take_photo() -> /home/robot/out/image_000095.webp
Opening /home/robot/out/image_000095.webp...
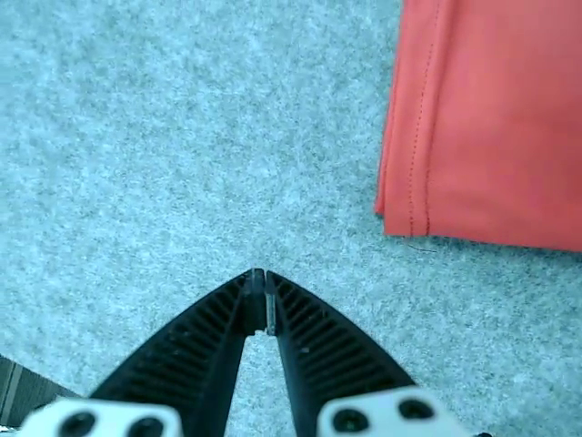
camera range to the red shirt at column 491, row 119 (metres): 0.17
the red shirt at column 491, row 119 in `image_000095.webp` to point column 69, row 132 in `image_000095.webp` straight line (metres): 0.19
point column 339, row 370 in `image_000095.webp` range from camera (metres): 0.09
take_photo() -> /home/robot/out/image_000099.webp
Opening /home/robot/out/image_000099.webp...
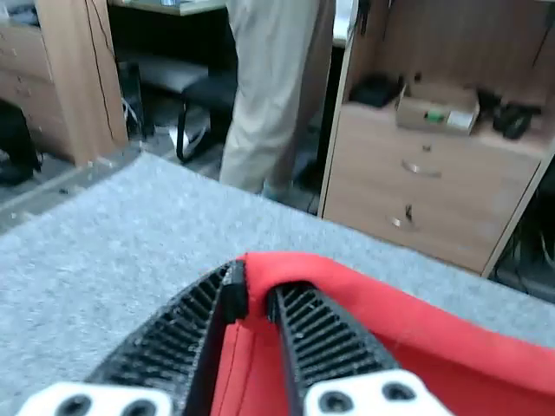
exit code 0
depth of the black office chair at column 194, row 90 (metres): 1.68
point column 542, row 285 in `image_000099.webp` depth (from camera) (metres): 1.16
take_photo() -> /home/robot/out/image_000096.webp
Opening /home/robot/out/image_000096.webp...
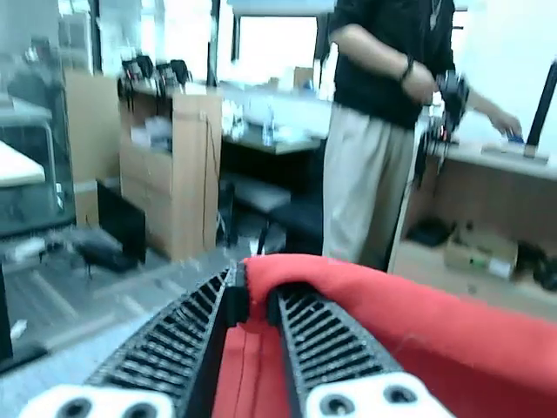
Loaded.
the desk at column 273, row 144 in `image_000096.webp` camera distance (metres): 1.94
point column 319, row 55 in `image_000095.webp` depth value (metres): 0.18
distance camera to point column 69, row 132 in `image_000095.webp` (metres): 0.21
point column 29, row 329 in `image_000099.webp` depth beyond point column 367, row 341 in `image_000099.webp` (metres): 0.27
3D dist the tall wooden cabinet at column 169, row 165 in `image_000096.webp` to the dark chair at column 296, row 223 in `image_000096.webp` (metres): 0.70
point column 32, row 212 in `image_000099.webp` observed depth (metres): 1.52
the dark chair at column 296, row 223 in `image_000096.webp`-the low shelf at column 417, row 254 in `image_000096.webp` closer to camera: low shelf
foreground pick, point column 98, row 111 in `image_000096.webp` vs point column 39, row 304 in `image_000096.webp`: point column 39, row 304 in `image_000096.webp`
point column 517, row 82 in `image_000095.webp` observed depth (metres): 0.17
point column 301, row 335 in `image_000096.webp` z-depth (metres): 0.10
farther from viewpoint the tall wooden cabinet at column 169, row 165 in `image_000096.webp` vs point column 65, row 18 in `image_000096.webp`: point column 65, row 18 in `image_000096.webp`
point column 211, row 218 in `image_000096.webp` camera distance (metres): 2.20
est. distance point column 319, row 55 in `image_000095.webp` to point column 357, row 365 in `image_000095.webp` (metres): 0.13
